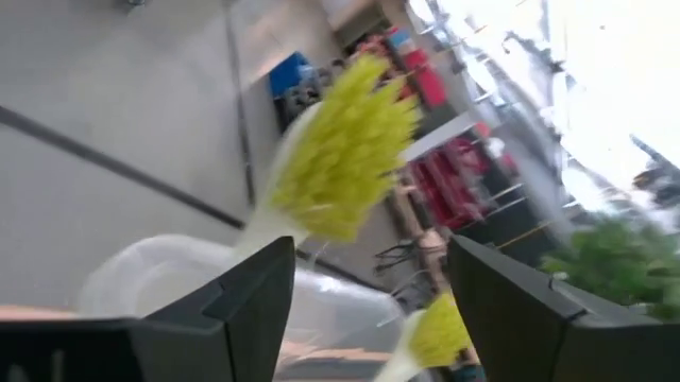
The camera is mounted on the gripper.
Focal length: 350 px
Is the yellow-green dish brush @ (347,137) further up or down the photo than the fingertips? up
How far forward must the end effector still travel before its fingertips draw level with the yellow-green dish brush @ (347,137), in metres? 0.018 metres
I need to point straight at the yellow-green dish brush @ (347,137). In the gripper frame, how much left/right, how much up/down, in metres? 0.008 metres left / 0.034 metres up
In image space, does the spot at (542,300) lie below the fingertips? yes
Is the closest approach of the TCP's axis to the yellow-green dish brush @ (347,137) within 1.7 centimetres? no
